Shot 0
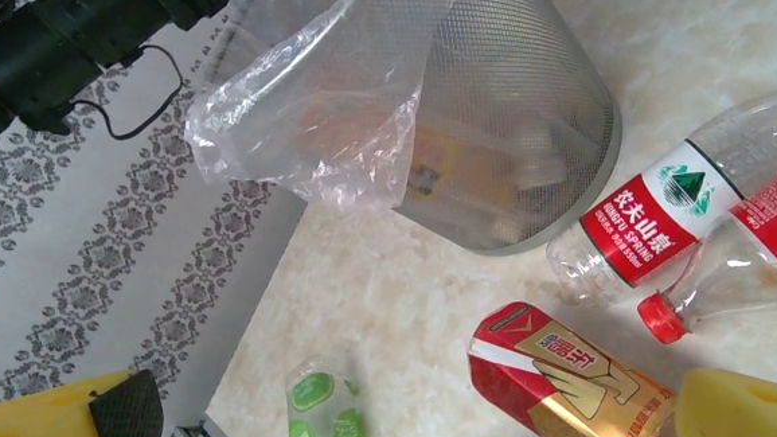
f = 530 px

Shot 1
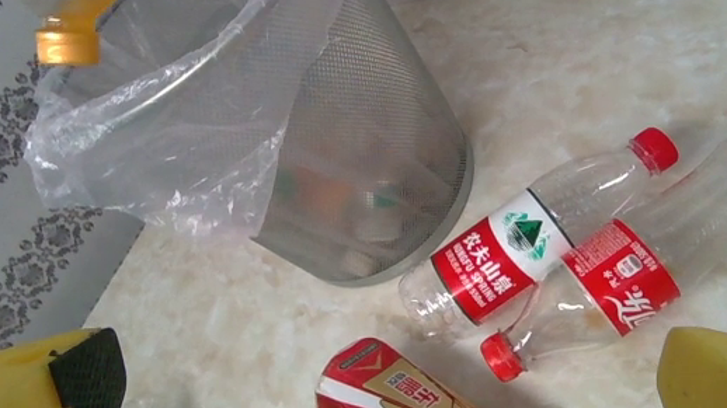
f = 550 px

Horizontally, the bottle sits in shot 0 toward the right.
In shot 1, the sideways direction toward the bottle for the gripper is right.
